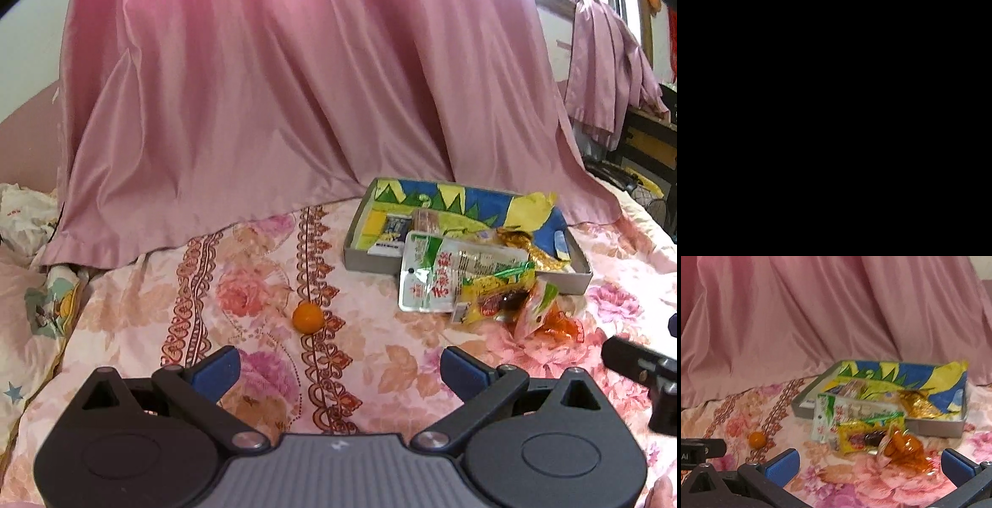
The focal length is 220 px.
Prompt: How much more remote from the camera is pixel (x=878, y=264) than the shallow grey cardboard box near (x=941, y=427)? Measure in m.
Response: 0.236 meters

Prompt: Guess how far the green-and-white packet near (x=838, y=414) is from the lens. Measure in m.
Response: 0.405 meters

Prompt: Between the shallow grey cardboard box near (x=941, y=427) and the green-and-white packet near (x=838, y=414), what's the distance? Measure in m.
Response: 0.186 meters

